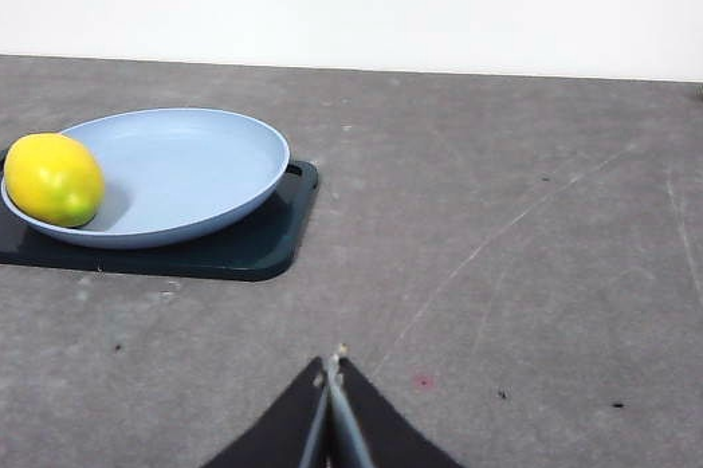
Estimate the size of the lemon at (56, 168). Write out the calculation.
Actual span ≈ 6.0 cm
Edge pixels: (40, 219), (67, 137)
Span in pixels = sqrt((67 - 40)^2 + (219 - 137)^2) = 86 px
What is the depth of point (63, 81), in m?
0.703
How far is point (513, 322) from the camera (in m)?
0.338
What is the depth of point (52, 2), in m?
0.757
